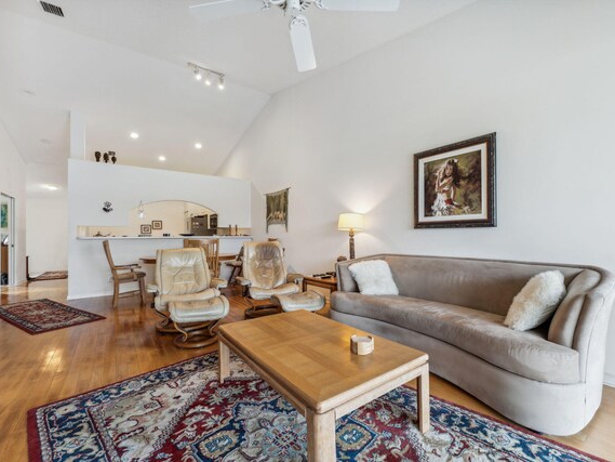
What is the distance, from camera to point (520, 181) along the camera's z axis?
8.39 feet

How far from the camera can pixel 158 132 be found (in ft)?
22.4

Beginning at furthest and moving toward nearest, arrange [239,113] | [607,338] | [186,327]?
[239,113] → [186,327] → [607,338]

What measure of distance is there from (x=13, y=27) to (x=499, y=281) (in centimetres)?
668

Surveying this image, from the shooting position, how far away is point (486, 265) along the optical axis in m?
2.57

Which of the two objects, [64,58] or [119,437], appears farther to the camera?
[64,58]

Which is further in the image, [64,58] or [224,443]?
[64,58]

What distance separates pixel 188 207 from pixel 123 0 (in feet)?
23.4

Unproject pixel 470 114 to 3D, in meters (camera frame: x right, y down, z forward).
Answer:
(1.69, -1.20, 2.92)

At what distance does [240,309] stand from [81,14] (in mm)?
4411

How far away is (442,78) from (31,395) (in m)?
4.56

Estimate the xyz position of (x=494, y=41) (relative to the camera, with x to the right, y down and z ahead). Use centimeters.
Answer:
(182, -184, 274)

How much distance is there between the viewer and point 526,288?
2.00 metres

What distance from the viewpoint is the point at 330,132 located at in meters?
4.69

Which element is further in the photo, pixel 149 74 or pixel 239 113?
pixel 239 113

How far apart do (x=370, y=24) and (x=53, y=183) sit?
9.43m

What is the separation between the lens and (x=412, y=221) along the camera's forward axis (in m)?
3.46

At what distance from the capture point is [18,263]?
23.5 feet

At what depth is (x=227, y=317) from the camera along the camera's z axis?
4018 mm

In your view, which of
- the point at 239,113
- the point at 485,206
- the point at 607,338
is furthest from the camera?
the point at 239,113

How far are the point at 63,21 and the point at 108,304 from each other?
160 inches

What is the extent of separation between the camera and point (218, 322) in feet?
12.2

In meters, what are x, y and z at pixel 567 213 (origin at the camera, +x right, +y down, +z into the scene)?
(2.14, -0.14, 2.28)
